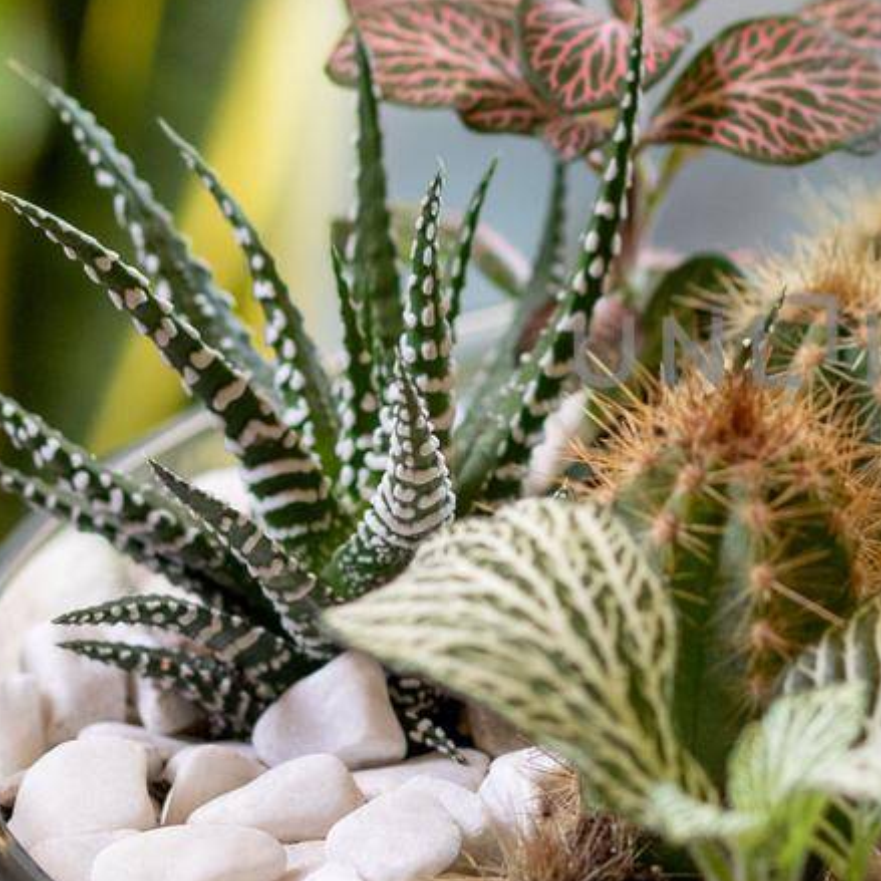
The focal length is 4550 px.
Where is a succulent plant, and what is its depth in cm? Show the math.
Position in the image: (298, 414)
Opposite edges: (59, 625), (631, 175)
Size in the image = sqrt((631 - 59)**2 + (625 - 175)**2) = 728 px
Actual size ~ 9.4 cm
Distance = focal length * actual size / size in the image = 4550 * 9.4 / 728 = 58.8 cm
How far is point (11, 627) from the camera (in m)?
0.605
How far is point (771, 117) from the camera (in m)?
0.612
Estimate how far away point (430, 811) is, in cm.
55.2
